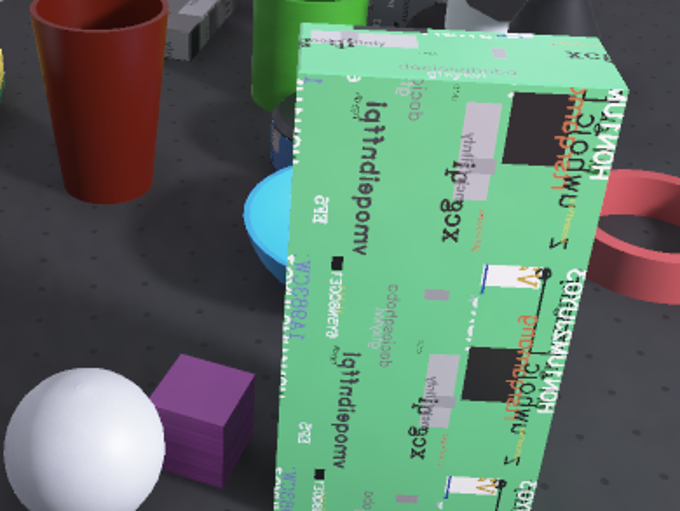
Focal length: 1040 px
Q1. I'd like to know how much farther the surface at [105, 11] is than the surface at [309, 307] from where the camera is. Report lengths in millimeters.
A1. about 222 mm

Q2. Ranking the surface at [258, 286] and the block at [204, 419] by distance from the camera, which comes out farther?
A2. the surface at [258, 286]

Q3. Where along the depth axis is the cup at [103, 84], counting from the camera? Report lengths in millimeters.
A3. about 517 mm

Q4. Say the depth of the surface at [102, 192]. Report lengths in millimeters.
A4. about 560 mm

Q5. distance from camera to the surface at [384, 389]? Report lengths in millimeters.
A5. about 358 mm

